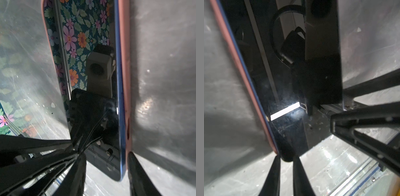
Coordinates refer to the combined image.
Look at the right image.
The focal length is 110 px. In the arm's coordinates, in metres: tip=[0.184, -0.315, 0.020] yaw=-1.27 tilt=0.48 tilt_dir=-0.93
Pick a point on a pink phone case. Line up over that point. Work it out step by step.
Pink phone case: pixel (238, 68)
Spot straight below the gripper: (286, 162)
Offset right in the image ~ -0.028 m
Offset up in the image ~ 0.074 m
Image right, in the arm's axes = (cos(yaw), sin(yaw)) = (cos(-1.27), sin(-1.27)) = (0.296, -0.955)
Image up, in the arm's axes = (-sin(yaw), cos(yaw)) = (0.955, 0.296)
Move = offset right * image right + offset up * image up = -0.028 * (0.296, -0.955) + 0.074 * (0.955, 0.296) = (0.062, 0.049) m
New position = tip + move = (0.184, -0.315) + (0.062, 0.049) = (0.246, -0.266) m
Length of the move = sqrt(0.062**2 + 0.049**2) = 0.079 m
Lined up before moving (within 0.02 m)? 0.079 >= 0.02, so no
